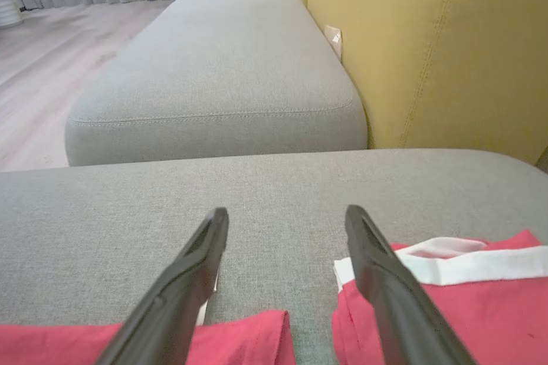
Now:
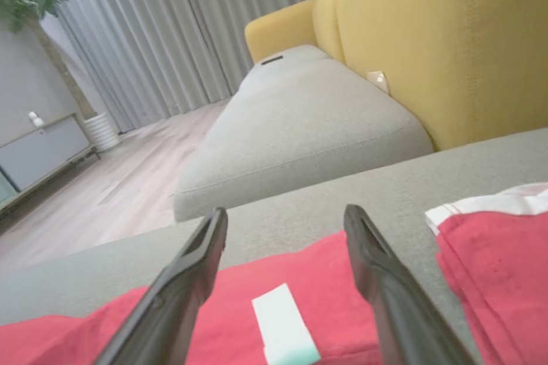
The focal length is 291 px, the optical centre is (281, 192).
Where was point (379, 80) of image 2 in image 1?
[335, 40]
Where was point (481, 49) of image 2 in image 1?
[441, 49]
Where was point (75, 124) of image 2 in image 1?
out of view
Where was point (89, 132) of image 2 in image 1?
out of view
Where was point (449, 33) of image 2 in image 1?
[417, 19]
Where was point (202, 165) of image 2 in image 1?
[108, 92]
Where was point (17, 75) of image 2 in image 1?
out of view
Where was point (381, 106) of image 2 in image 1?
[329, 74]
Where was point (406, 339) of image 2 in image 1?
on the gripper
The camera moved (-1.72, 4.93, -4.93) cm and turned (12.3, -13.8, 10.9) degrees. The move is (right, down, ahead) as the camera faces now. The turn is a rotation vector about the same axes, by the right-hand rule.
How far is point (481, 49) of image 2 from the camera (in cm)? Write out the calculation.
Same point in image 1: (441, 49)
Lens distortion: small
Without the rotation = (441, 49) rotated by (-12.3, 13.8, -10.9) degrees = (497, 69)
Disparity in y = 69 − 49 = 20 px
Pixels from centre = 69 − 192 = -123 px
Depth = (focal length × move down − pixels from centre × move ahead) / disparity = (291 × 4.93 − (-123) × (-4.93)) / 20 = (1434.63 − 606.39) / 20 = 828.24 / 20 = 41.4 cm
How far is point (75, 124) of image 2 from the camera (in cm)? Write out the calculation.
Same point in image 1: out of view, so can't triangulate
Estimated depth ≈ 273.5 cm
